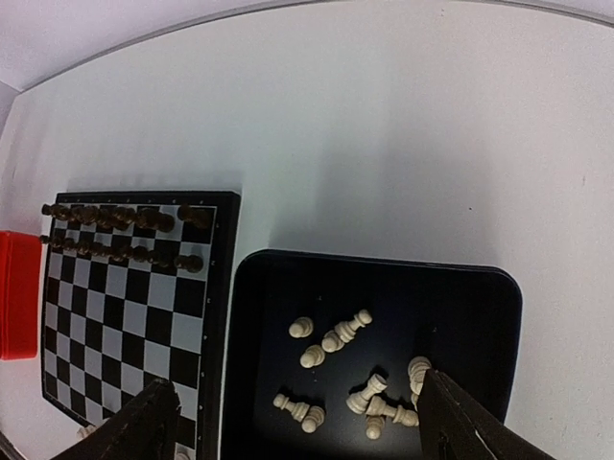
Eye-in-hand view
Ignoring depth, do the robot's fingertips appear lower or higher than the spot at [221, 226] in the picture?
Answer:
lower
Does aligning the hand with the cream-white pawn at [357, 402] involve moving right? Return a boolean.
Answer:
true
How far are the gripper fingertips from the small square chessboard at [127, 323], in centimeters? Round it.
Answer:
roughly 26 cm
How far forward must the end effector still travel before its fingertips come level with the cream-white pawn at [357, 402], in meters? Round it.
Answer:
roughly 0.08 m
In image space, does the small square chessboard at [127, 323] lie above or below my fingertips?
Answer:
above
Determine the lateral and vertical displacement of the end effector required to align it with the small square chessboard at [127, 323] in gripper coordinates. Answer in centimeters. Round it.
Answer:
left: 17 cm; down: 12 cm
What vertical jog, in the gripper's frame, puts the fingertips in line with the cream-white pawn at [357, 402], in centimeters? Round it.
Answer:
down: 12 cm
